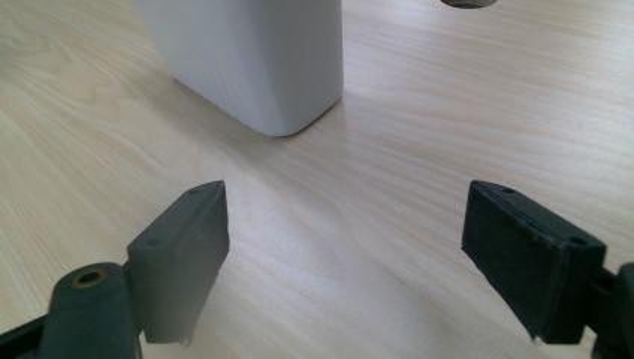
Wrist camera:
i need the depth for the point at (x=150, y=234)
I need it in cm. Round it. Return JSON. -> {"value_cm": 7}
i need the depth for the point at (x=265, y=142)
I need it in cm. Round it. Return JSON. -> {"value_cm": 20}
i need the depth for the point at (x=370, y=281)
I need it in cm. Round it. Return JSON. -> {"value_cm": 14}
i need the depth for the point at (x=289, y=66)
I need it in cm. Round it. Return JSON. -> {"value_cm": 17}
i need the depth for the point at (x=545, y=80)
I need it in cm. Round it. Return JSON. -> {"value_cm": 21}
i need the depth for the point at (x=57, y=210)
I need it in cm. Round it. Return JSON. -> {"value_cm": 19}
